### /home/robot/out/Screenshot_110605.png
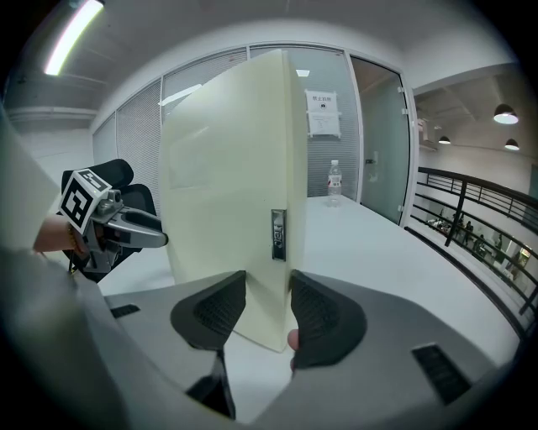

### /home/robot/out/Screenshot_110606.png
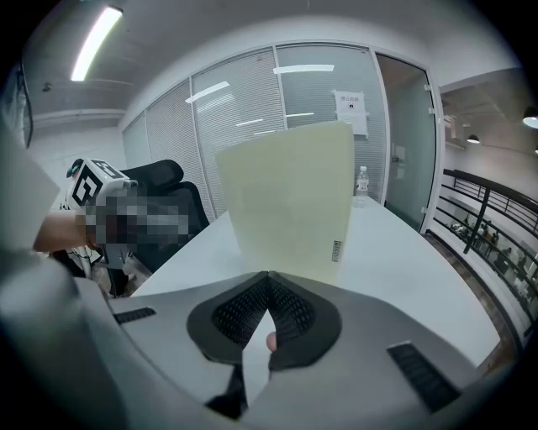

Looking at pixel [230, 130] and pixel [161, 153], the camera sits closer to pixel [230, 130].
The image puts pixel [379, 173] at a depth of 112.6 centimeters.
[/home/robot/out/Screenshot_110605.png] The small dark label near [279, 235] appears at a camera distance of 10.1 centimeters.
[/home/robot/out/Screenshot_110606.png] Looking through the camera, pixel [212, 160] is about 139.7 centimeters away.
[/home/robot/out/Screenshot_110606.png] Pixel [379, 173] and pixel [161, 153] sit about 295.2 centimeters from each other.
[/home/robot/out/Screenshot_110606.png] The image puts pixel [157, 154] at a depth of 150.8 centimeters.
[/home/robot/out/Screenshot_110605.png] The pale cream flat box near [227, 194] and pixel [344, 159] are 144.1 centimeters apart.
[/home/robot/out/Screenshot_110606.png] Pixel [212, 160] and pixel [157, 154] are 111.7 centimeters apart.
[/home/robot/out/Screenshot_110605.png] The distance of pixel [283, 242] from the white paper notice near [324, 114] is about 143.4 centimeters.
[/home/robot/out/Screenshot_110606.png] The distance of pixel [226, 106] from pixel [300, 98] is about 79.1 centimeters.
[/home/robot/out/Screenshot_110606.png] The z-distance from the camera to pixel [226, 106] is 112.4 centimeters.
